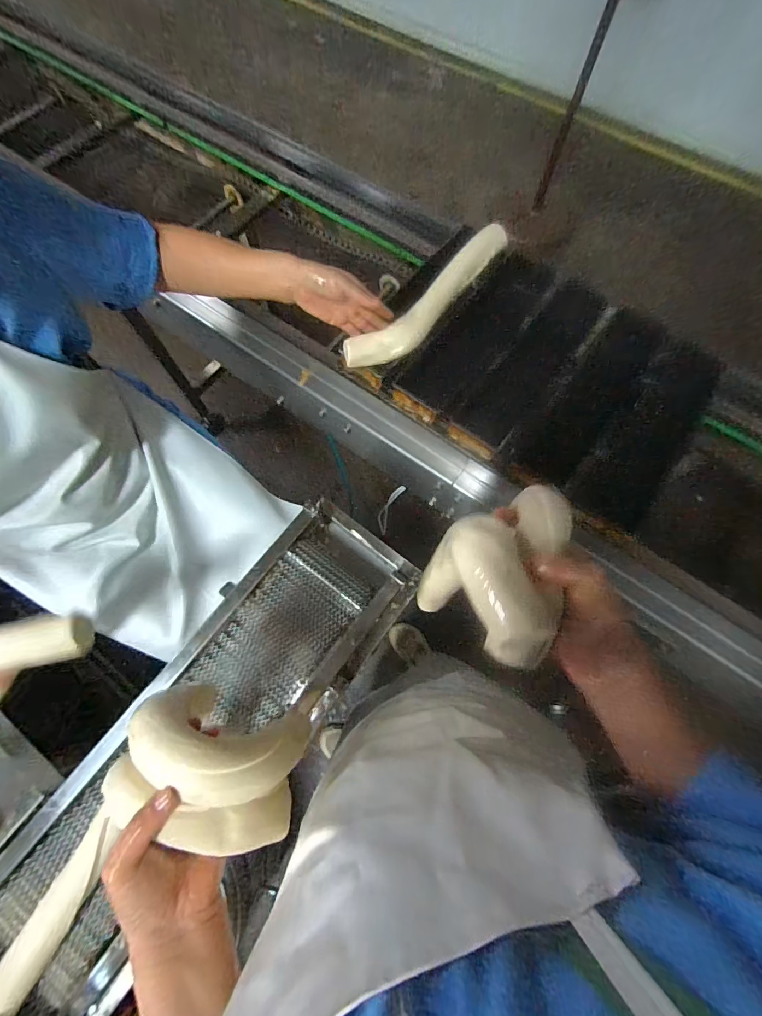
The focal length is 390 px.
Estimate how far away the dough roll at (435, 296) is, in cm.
64.3
